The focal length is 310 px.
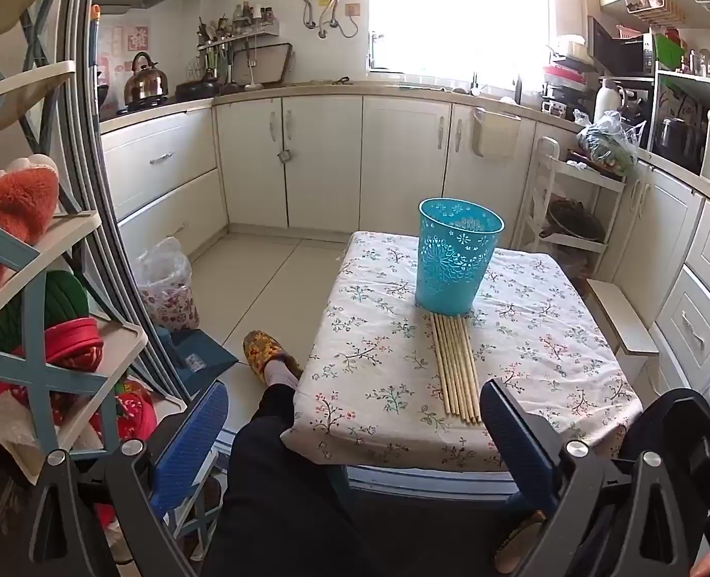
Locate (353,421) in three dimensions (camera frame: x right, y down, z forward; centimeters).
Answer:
(-0.2, 15.0, 33.2)

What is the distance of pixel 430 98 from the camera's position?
3.589 feet

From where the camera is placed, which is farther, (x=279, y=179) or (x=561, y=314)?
(x=279, y=179)

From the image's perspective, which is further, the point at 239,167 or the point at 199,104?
the point at 239,167

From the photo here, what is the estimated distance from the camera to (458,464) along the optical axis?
12.03 inches

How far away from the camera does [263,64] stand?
4.815 feet

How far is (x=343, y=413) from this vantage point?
34.1cm

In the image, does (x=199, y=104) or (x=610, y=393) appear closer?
(x=610, y=393)

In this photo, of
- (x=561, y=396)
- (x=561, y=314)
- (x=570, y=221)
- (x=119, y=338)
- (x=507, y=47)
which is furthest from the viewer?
(x=507, y=47)

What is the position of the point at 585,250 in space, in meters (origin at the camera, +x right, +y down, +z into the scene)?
(1.025, -0.174, 1.111)

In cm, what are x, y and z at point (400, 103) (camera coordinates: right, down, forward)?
(19.0, -77.1, 113.7)

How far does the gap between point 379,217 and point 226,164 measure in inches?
33.04

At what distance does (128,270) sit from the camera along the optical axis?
487mm

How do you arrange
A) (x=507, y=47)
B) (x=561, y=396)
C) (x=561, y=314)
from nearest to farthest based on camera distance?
(x=561, y=396) → (x=561, y=314) → (x=507, y=47)

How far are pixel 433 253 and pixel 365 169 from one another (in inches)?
39.93

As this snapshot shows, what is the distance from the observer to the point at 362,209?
57.25 inches

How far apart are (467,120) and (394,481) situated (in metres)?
1.312

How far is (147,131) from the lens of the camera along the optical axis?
91.1 cm

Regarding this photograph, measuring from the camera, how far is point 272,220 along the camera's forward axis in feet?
5.216

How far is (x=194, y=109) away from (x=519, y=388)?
1565mm

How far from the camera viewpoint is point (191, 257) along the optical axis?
4.620ft

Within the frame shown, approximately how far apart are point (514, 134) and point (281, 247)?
121.3 cm

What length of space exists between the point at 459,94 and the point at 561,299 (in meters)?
0.963
